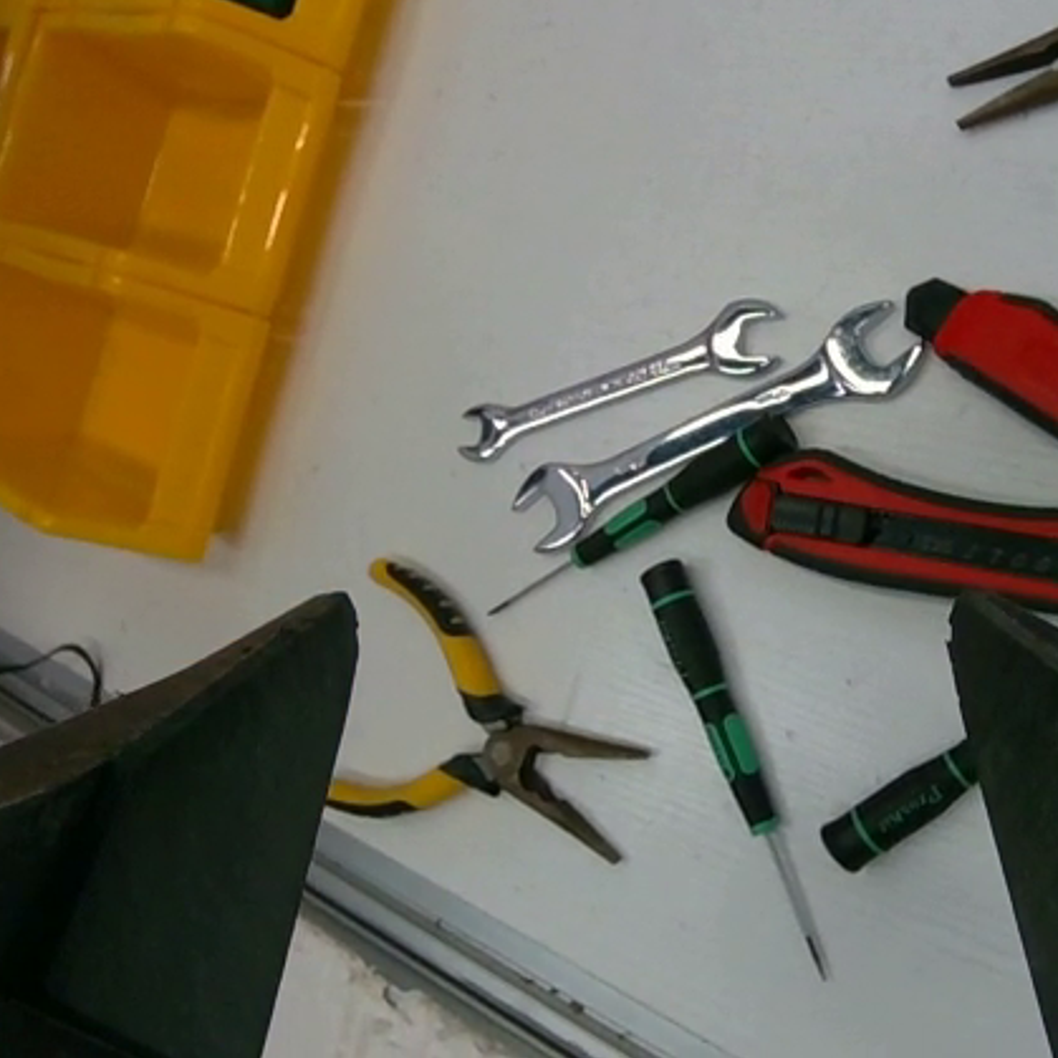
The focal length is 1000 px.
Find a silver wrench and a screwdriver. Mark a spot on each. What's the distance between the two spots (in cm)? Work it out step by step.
Silver wrench: at (842, 369), depth ≈ 34.3 cm
Screwdriver: at (685, 632), depth ≈ 34.7 cm
Difference across the image ≈ 10.6 cm
Depth difference = 34.7 - 34.3 = 0.4 cm
Distance = sqrt(difference across the image^2 + depth difference^2) = sqrt(10.6^2 + 0.4^2) = 10.6 cm
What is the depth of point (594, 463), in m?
0.39
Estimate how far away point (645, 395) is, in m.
0.38
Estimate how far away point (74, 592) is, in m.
0.54
